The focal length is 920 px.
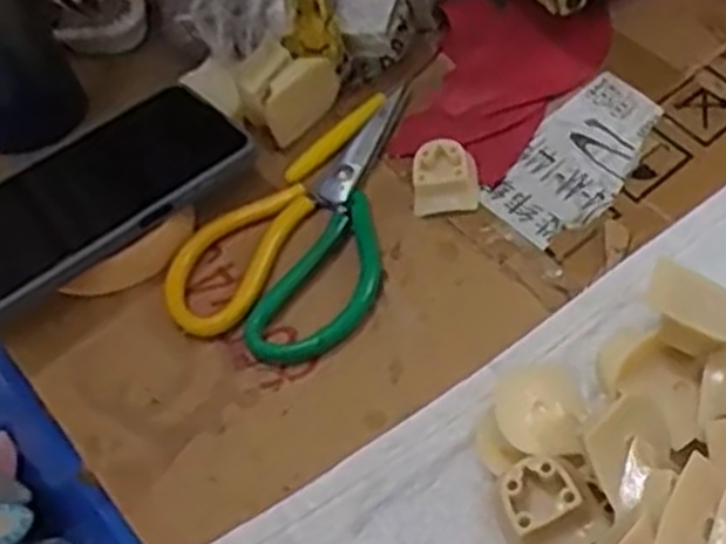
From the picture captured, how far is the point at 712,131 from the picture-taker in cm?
51.3

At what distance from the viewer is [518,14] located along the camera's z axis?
1.877ft

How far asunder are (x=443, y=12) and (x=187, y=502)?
0.33m

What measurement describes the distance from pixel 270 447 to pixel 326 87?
9.11 inches

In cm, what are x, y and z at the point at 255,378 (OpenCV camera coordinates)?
(-5.1, 5.4, 48.5)

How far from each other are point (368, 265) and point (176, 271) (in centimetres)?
10.2

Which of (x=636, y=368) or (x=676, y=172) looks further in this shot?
(x=676, y=172)

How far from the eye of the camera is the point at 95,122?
596 mm

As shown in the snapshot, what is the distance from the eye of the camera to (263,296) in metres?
0.51

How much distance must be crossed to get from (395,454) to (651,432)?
0.13 meters

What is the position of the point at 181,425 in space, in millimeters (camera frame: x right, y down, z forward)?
(-84, 75, 473)

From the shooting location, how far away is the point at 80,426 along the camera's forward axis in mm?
497

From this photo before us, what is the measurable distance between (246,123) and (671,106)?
0.25m

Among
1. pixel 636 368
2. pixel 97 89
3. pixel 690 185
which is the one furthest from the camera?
pixel 97 89

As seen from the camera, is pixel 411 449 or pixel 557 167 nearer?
pixel 411 449

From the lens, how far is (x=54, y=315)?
0.53 m

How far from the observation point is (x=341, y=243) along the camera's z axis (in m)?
0.52

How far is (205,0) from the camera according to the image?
58.3cm

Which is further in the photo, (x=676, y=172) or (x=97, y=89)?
(x=97, y=89)

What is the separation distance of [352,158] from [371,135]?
22mm

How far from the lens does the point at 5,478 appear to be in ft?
2.07

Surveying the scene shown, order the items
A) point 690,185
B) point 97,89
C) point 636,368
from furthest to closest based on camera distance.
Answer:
point 97,89 → point 690,185 → point 636,368

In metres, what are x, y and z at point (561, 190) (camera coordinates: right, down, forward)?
(0.112, -0.046, 0.516)
